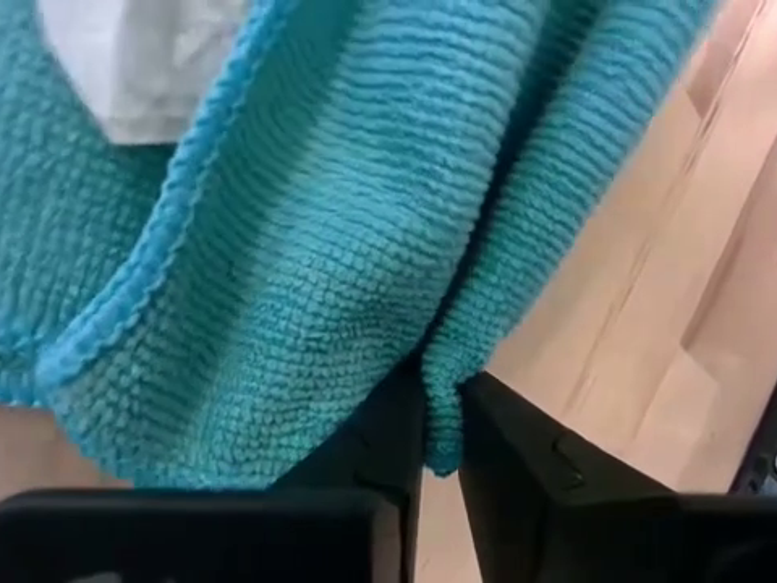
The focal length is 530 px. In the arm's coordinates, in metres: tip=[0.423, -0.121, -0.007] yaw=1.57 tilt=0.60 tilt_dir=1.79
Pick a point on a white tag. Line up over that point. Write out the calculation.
White tag: at (140, 49)
Where the gripper would land: (420, 374)
Offset right in the image ≈ -0.052 m
Offset up in the image ≈ 0.060 m
Image right, in the arm's axes = (cos(yaw), sin(yaw)) = (cos(1.57), sin(1.57)) = (0.001, 1.000)
Image up, in the arm's axes = (-sin(yaw), cos(yaw)) = (-1.000, 0.001)
Move = offset right * image right + offset up * image up = -0.052 * (0.001, 1.000) + 0.060 * (-1.000, 0.001) = (-0.060, -0.052) m
New position = tip + move = (0.423, -0.121) + (-0.060, -0.052) = (0.363, -0.173) m
Length of the move = sqrt((-0.060)^2 + (-0.052)^2) = 0.079 m
Lined up before the move (within 0.02 m)? 0.079 >= 0.02, so no
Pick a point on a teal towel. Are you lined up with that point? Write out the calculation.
Teal towel: at (183, 292)
Where the gripper would land: (420, 374)
Offset right in the image ≈ -0.049 m
Offset up in the image ≈ 0.026 m
Image right, in the arm's axes = (cos(yaw), sin(yaw)) = (cos(1.57), sin(1.57)) = (0.001, 1.000)
Image up, in the arm's axes = (-sin(yaw), cos(yaw)) = (-1.000, 0.001)
Move = offset right * image right + offset up * image up = -0.049 * (0.001, 1.000) + 0.026 * (-1.000, 0.001) = (-0.026, -0.049) m
New position = tip + move = (0.423, -0.121) + (-0.026, -0.049) = (0.397, -0.170) m
Length of the move = sqrt((-0.026)^2 + (-0.049)^2) = 0.055 m
Lined up (within 0.02 m)? 0.055 >= 0.02, so no
